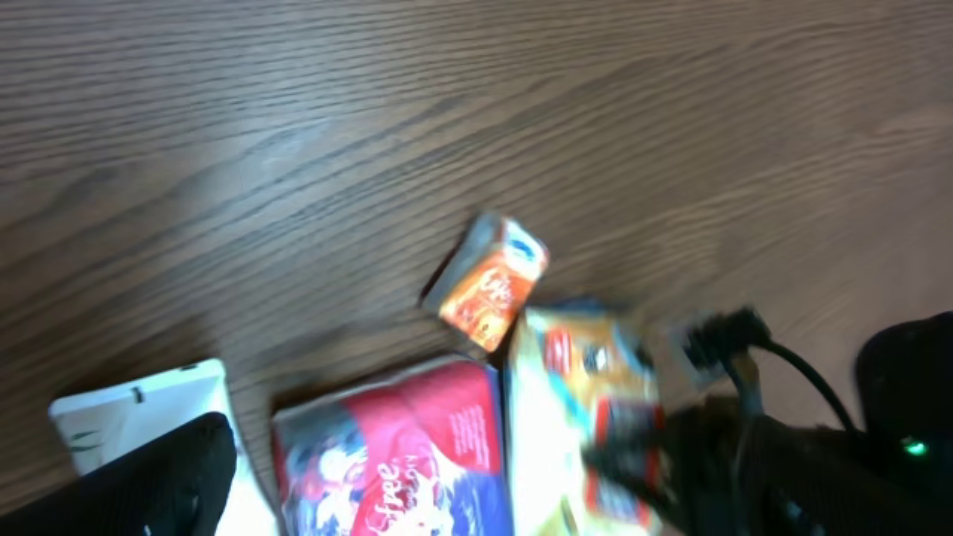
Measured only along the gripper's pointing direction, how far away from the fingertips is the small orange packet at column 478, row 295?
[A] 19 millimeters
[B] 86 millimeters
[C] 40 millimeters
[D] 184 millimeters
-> D
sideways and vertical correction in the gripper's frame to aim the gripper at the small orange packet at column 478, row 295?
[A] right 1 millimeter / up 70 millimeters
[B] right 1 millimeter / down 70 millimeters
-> B
